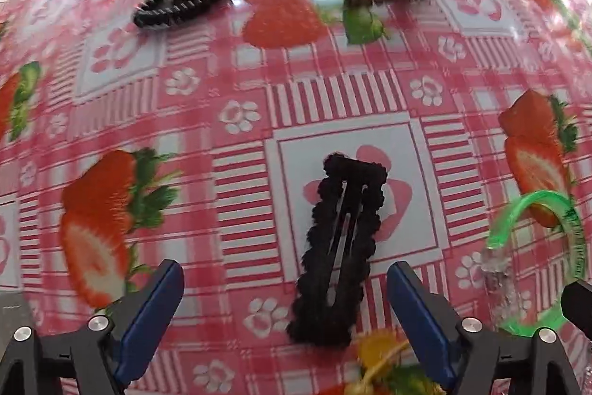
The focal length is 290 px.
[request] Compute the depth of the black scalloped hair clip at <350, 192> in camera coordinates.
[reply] About 4.8 in from the camera.
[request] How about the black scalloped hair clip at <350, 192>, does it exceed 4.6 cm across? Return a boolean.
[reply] false
